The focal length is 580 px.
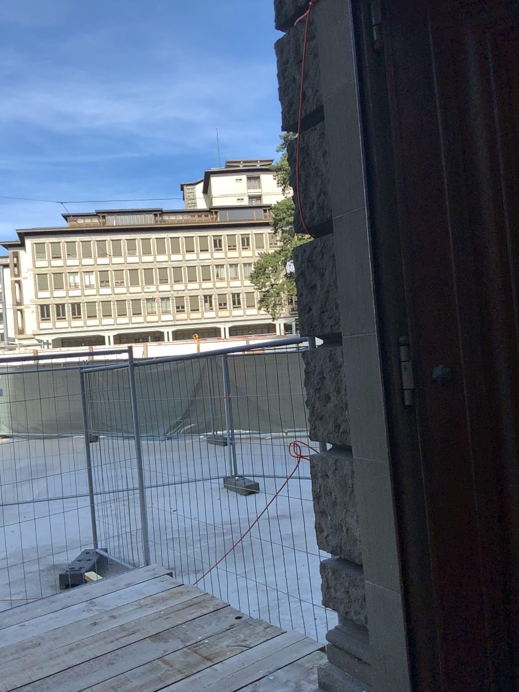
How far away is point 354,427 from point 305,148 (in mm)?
1292

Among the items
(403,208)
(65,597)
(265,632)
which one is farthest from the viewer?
(65,597)

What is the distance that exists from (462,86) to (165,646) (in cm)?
317

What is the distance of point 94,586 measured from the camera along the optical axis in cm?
427

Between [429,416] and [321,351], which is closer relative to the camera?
[429,416]

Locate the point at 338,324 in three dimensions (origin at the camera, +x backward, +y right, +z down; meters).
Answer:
(-2.46, 0.34, -0.06)

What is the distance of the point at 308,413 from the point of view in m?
2.69

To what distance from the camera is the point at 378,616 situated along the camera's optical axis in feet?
7.75

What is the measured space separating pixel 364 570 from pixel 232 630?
1.38m

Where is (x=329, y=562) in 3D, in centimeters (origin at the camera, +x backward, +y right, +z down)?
(-269, 33, 104)

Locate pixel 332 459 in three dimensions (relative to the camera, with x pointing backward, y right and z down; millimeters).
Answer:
(-2627, 338, 552)

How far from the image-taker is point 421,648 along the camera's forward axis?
191 centimetres

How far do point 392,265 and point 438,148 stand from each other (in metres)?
0.39

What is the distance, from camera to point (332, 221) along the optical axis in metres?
2.45

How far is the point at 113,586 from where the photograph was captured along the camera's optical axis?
4.21 metres

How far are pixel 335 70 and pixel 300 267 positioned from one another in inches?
34.6

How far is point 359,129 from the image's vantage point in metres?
2.02

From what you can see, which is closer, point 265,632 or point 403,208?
point 403,208

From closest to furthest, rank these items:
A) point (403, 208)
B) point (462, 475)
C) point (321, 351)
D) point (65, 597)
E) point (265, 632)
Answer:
point (462, 475) → point (403, 208) → point (321, 351) → point (265, 632) → point (65, 597)

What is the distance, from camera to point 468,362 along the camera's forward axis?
70.9 inches

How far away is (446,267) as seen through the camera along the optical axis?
183 cm

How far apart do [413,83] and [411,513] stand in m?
1.42

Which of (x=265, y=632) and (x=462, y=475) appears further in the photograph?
(x=265, y=632)
